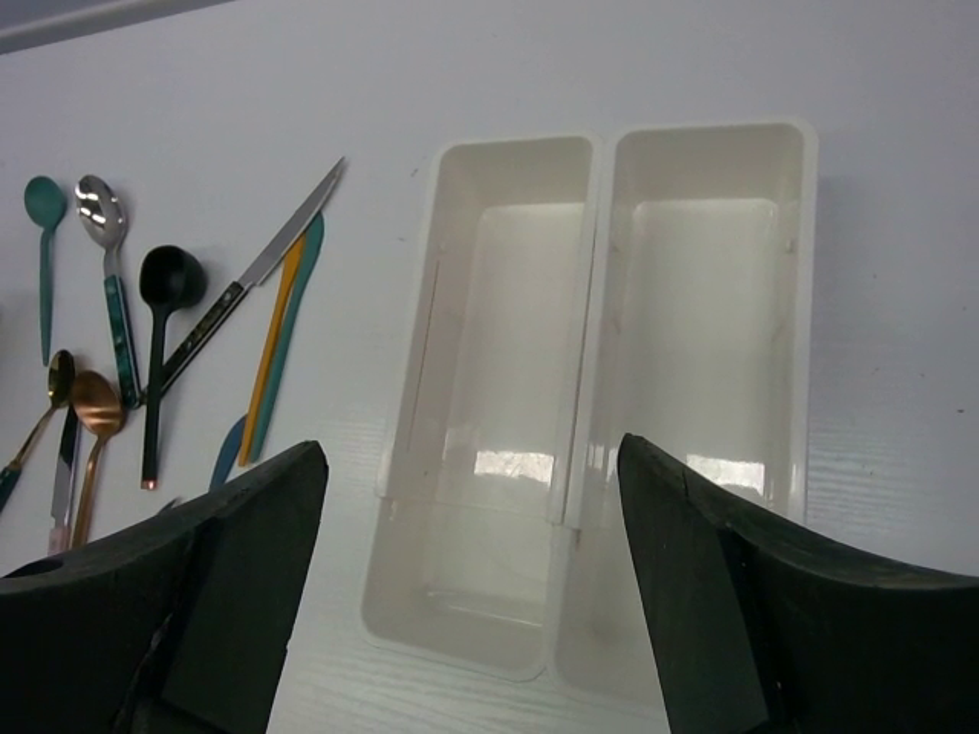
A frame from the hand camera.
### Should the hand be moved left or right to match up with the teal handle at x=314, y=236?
Pretty sure it's left.

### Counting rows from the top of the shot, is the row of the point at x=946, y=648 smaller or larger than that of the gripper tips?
The row number is larger for the point at x=946, y=648.

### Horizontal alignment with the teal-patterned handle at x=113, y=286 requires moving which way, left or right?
That's left.

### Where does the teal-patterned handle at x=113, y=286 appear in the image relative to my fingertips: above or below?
The teal-patterned handle at x=113, y=286 appears above the fingertips in the image.

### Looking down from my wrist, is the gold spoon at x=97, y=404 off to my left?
yes

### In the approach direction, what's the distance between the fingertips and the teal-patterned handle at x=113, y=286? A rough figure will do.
About 275 mm.

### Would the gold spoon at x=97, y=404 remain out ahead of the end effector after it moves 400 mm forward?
no

